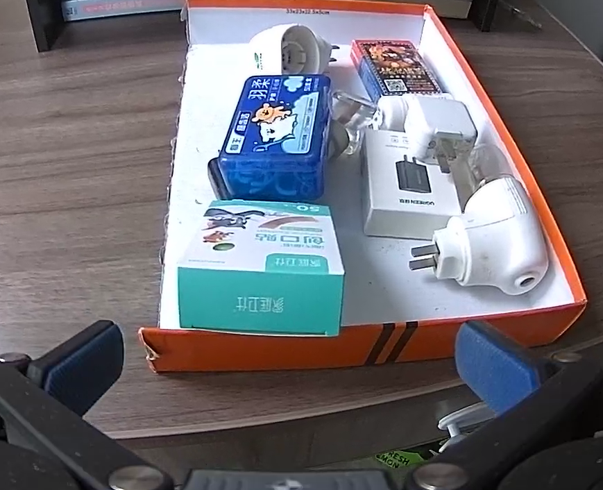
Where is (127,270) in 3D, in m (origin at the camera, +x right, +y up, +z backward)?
(-0.103, -0.016, -0.296)

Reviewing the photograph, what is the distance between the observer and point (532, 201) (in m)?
0.297

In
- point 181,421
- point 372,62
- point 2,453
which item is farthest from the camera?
point 372,62

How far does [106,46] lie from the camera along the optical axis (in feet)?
1.471

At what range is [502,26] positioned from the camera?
54.2 cm

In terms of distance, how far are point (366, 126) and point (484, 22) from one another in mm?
276

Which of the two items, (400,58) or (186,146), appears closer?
(186,146)

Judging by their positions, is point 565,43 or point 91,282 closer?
point 91,282

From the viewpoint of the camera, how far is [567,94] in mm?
463

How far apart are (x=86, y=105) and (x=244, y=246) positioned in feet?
0.818

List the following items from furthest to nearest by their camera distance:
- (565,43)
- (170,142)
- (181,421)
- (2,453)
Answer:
(565,43)
(170,142)
(181,421)
(2,453)

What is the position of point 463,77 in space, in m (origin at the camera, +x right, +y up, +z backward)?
(0.130, 0.132, -0.384)

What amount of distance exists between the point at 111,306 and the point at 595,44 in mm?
975

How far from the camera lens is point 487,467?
0.065 metres

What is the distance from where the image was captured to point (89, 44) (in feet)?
1.477

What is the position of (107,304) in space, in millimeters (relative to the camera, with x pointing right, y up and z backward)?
(-111, -35, -280)

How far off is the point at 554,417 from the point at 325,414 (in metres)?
0.187

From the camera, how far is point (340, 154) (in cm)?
35.1

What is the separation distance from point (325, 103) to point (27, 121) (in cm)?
25.1

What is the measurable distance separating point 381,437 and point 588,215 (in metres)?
0.234

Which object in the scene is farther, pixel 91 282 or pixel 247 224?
pixel 91 282

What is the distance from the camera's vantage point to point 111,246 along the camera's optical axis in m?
0.306

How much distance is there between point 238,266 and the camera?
210mm
